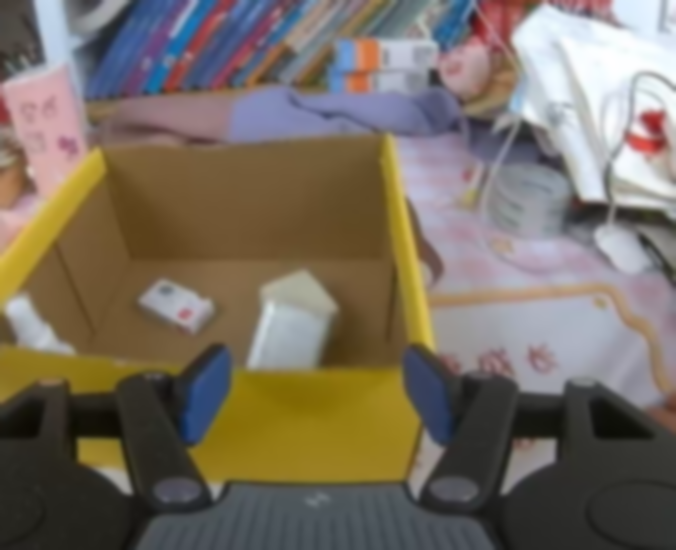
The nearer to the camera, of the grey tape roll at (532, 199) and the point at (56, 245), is the point at (56, 245).
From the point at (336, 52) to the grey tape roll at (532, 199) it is 0.358 meters.
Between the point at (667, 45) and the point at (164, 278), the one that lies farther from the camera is the point at (667, 45).
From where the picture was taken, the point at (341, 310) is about 0.365 meters away.
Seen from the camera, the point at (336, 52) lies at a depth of 0.608 meters.
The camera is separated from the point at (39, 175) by 0.492 meters.
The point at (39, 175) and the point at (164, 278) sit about 0.271 meters from each other.
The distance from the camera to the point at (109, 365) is 0.176 meters.
